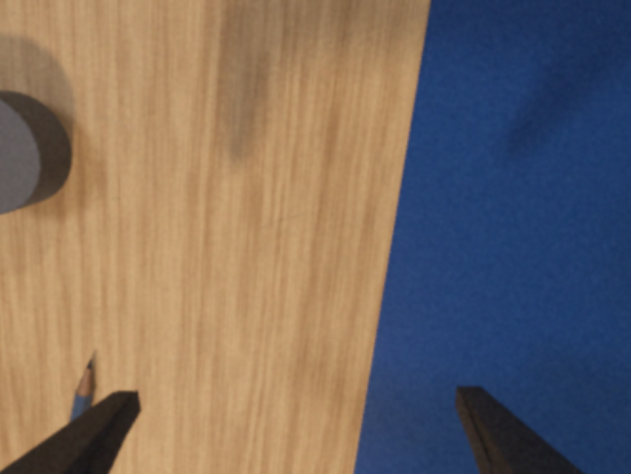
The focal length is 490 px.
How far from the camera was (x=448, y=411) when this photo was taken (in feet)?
0.72

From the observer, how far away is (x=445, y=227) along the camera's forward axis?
19.7 cm

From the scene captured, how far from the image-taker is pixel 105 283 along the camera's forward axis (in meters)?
0.20

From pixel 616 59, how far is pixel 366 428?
7.07 inches

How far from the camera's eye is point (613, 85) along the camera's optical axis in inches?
7.16

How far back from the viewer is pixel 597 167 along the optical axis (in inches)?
7.46

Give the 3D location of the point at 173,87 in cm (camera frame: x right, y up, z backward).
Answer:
(-5.2, 5.5, -18.4)

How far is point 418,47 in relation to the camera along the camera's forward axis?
0.18m

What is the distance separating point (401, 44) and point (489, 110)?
0.135 feet

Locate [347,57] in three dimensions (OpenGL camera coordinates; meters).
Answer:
(0.012, 0.064, -0.181)

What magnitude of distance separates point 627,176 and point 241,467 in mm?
207

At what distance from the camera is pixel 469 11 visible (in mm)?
177

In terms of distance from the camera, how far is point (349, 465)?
0.23 m

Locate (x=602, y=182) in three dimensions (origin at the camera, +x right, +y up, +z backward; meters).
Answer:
(0.112, 0.021, -0.191)

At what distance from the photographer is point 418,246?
7.83 inches
